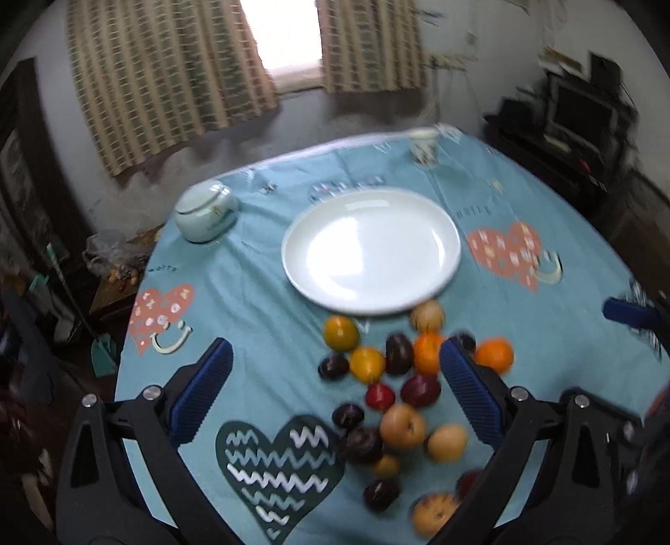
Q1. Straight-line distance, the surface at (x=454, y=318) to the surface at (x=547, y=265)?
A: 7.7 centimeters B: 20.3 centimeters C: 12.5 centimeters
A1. B: 20.3 centimeters

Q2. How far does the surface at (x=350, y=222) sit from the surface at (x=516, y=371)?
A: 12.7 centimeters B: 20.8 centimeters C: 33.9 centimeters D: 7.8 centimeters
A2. C: 33.9 centimeters

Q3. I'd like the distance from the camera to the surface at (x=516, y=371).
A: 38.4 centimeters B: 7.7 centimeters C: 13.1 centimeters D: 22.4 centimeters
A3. D: 22.4 centimeters

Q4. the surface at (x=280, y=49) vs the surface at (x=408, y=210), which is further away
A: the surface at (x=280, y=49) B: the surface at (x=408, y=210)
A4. A: the surface at (x=280, y=49)

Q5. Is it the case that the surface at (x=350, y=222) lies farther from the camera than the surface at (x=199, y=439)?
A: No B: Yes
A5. B: Yes

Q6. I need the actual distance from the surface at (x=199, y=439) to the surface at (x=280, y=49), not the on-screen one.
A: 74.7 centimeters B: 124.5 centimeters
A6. B: 124.5 centimeters

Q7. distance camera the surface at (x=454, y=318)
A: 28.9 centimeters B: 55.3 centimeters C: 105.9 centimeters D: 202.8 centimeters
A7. A: 28.9 centimeters

